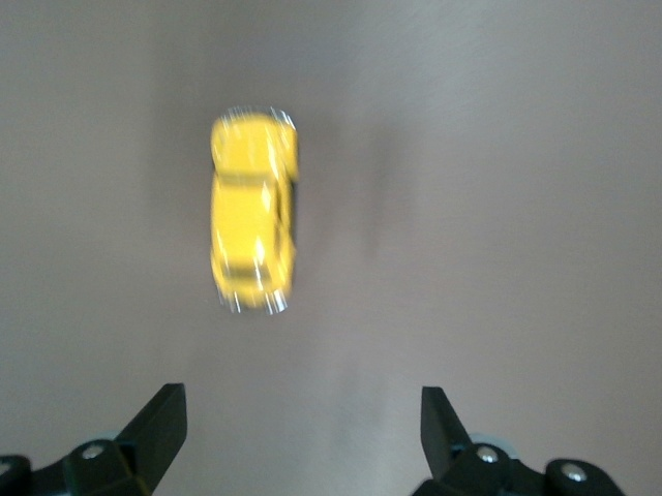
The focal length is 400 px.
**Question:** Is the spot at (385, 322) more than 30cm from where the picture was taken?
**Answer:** No

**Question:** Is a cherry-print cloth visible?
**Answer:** No

